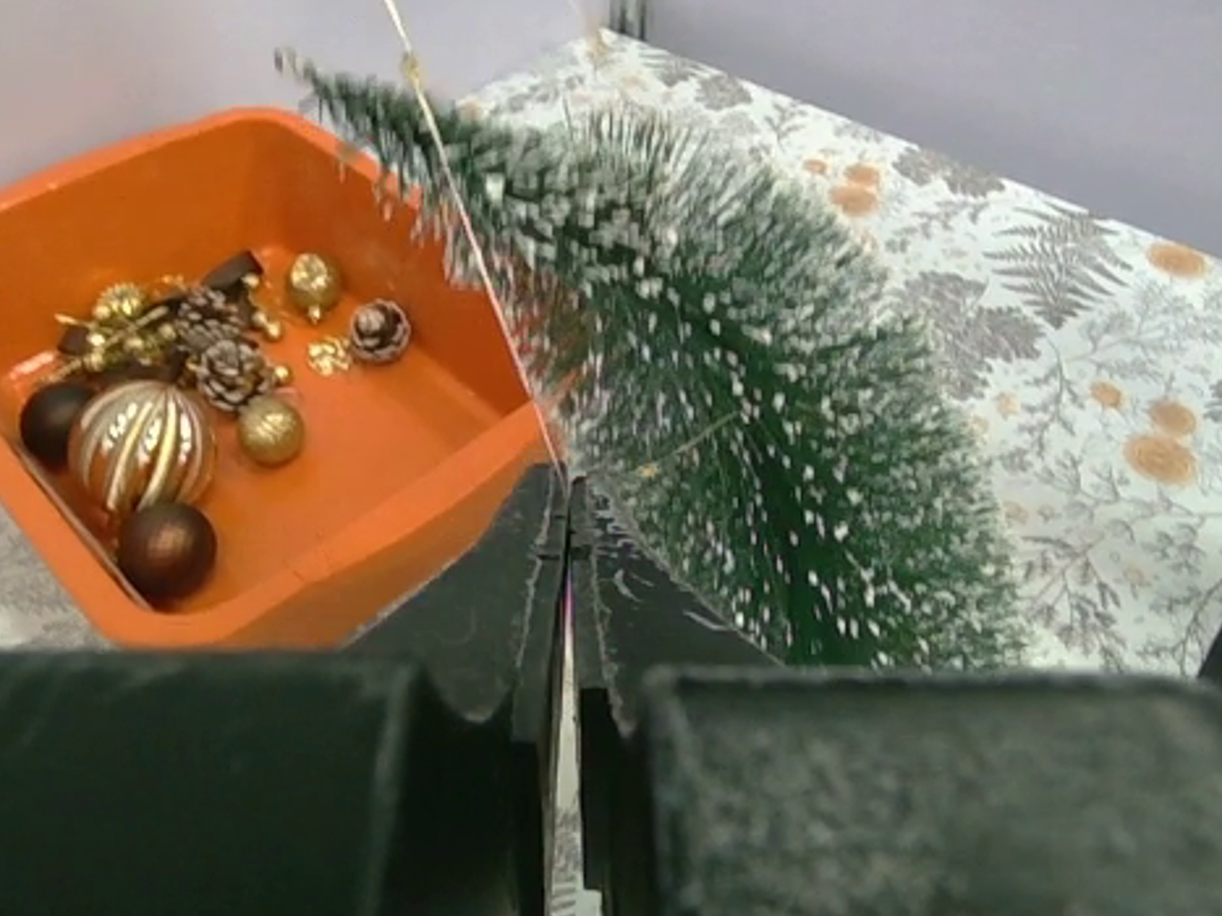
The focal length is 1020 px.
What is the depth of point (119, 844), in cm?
3.1
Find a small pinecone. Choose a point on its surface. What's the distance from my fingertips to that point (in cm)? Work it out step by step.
Where the fingertips would meet: at (566, 493), depth ~ 14.9 cm
Small pinecone: at (205, 317), depth ~ 65.7 cm
Forward = object depth - fingertip depth = 65.7 - 14.9 = 50.8 cm
Right of the fingertips ~ -23.9 cm
Down from the fingertips ~ -4.7 cm
Straight-line distance = sqrt(forward**2 + right**2 + down**2) = sqrt(50.8**2 + (-23.9)**2 + (-4.7)**2) = 56.3 cm
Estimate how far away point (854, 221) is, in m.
0.787
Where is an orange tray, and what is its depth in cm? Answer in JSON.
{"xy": [422, 443], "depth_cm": 61.2}
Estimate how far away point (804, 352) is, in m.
0.196
